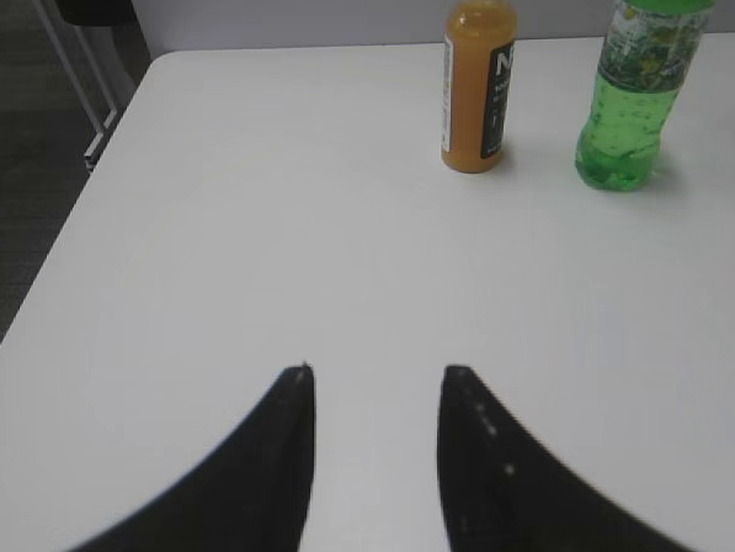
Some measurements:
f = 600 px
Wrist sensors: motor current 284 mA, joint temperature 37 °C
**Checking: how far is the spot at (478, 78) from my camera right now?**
approx. 43 centimetres

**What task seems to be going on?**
The gripper seems to be over a table, possibly about to pick up one of the items there.

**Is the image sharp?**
It is fairly soft and low in resolution, but the main objects are still clear.

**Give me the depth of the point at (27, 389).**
approx. 38 centimetres

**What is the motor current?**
The motor current is 284 mA.

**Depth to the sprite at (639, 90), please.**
approx. 40 centimetres

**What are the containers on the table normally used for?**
Holding drinks

